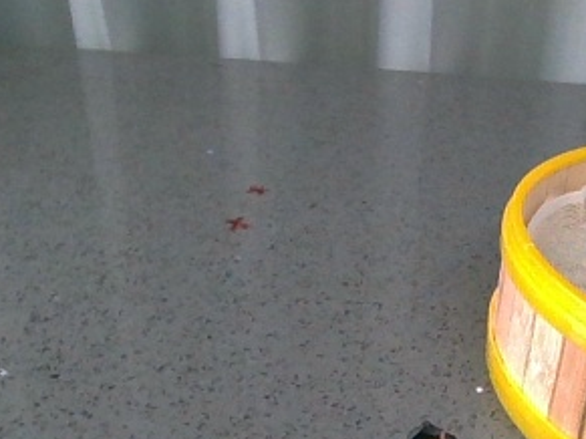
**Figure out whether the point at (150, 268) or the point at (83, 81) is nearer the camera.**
The point at (150, 268)

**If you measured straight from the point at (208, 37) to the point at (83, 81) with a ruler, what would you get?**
0.123 m

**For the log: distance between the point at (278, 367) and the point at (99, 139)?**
0.312 m

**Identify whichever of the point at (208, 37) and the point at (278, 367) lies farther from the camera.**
The point at (208, 37)

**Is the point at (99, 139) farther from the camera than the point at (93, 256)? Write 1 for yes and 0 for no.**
1

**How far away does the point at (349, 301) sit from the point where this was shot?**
0.384 m

